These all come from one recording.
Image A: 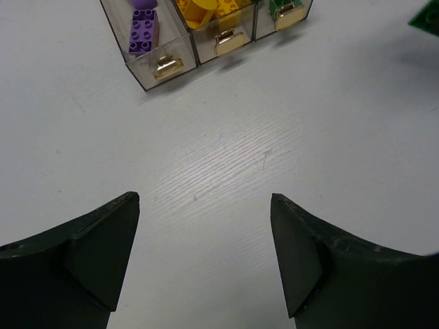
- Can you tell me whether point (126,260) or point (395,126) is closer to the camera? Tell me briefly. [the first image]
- Point (126,260), I think.
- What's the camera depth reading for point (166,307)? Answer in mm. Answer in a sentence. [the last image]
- I'd estimate 303 mm.
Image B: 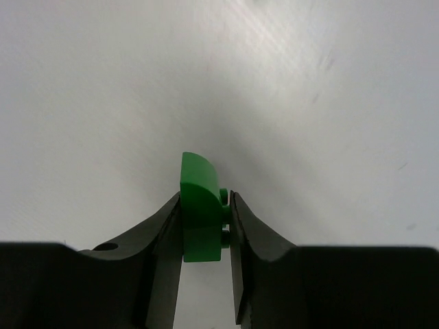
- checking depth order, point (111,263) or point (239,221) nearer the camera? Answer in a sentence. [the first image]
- Point (111,263) is closer to the camera.
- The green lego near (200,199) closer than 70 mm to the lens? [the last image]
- no
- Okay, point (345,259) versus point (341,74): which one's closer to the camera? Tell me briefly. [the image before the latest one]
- Closer: point (345,259)
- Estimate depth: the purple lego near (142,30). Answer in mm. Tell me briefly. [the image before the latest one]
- Maybe 358 mm.
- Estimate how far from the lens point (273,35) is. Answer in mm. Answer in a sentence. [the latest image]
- It's 171 mm away.
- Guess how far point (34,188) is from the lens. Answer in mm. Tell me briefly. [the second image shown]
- About 222 mm from the camera.
